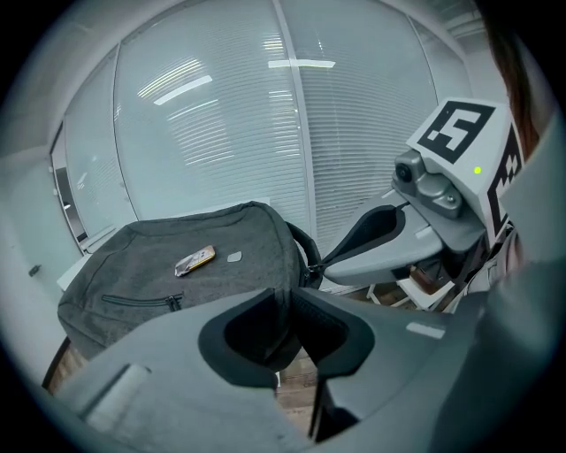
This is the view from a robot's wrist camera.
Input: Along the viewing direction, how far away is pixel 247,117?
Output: 50.5 centimeters
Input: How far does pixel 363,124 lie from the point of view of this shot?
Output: 53.4 centimeters
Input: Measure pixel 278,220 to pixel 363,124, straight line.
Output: 75.0 centimeters
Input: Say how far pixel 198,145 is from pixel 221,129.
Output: 13.8 centimeters
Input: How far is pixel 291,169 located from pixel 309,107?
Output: 31.5 centimeters
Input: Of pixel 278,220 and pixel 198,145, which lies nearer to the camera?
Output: pixel 278,220
